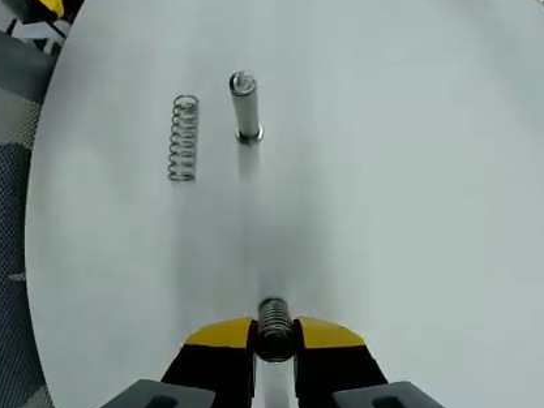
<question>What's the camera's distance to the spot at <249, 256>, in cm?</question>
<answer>Approximately 15.2 cm</answer>
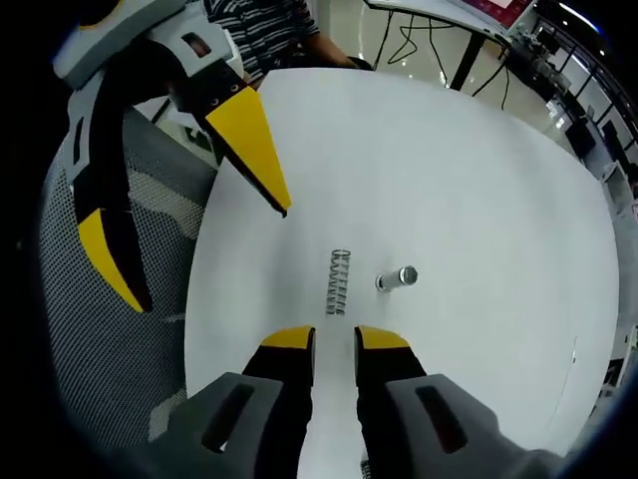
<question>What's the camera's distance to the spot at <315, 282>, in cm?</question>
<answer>Approximately 17.2 cm</answer>
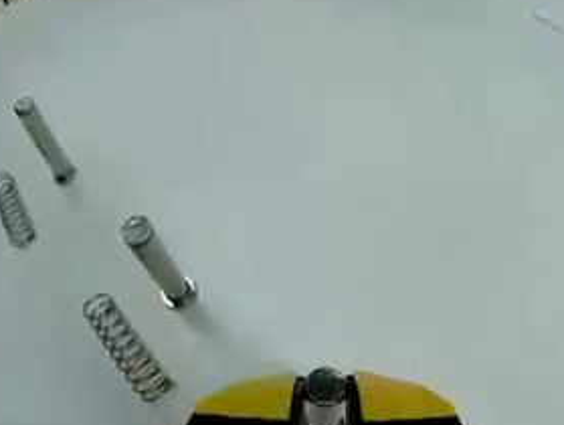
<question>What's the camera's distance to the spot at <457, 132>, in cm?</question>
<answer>Approximately 23.8 cm</answer>
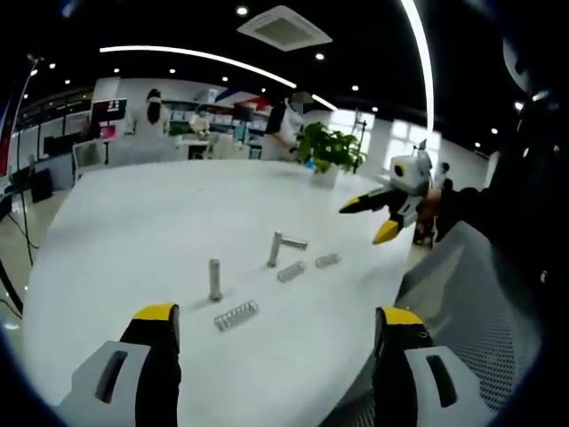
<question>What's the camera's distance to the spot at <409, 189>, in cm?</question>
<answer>Approximately 28.7 cm</answer>
